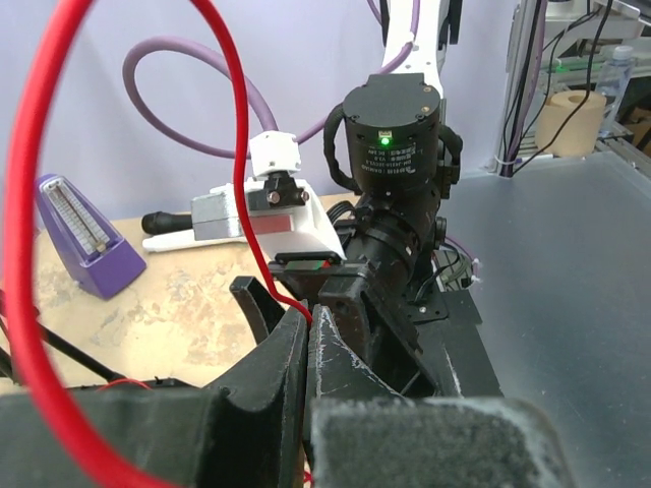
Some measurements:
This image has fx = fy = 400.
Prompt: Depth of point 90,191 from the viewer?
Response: I'd say 0.83 meters.

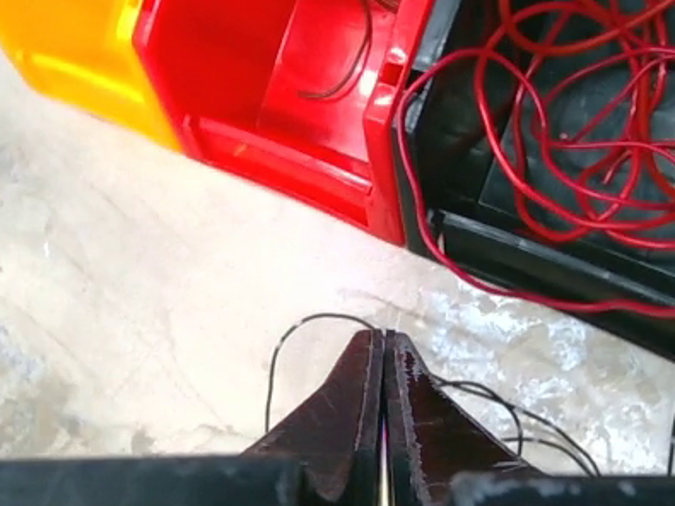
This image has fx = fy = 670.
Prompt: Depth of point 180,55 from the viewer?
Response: I'd say 0.28 meters.

